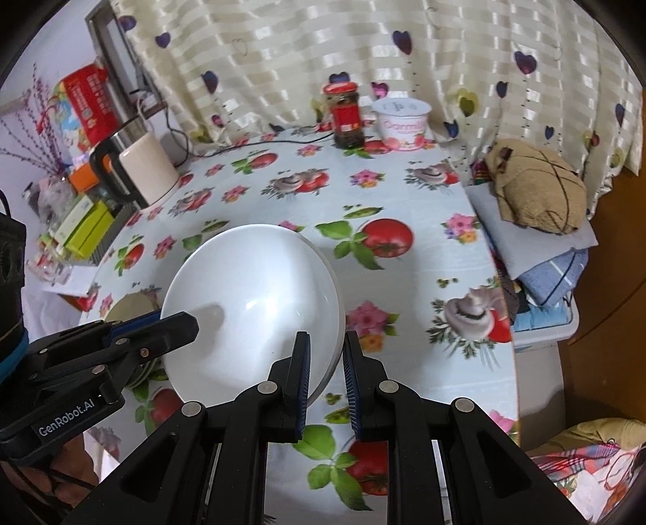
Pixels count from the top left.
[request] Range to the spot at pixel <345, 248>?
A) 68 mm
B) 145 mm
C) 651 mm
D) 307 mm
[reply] D)
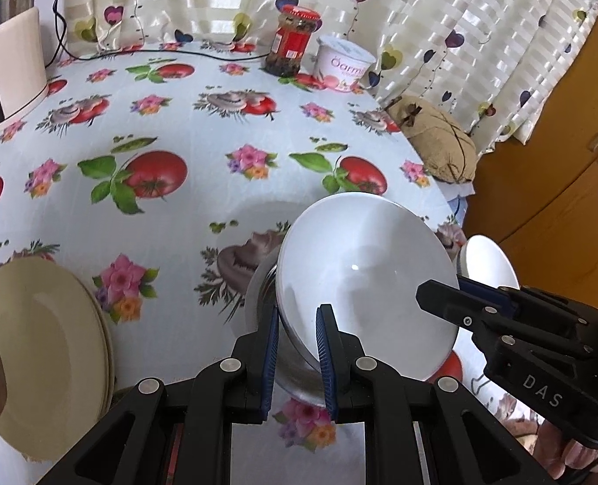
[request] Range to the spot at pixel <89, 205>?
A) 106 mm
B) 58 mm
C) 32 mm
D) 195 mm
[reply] D)
